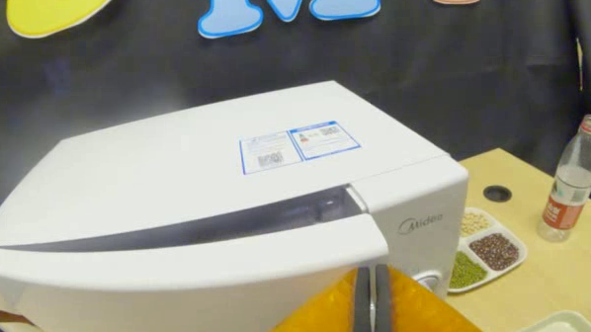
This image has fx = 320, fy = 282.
By my estimate, the spot at <99, 159> is 0.286 metres from the camera.
The picture puts the spot at <354, 325> at a depth of 0.096 metres.
The straight-line distance between the spot at <279, 222> and the spot at <172, 309> is 0.091 metres.
The distance between the camera and the spot at <481, 34> comes out to 0.590 metres.
The spot at <172, 309> is at a depth of 0.149 metres.
Seen from the camera, the spot at <558, 12> lies at a depth of 0.533 metres.
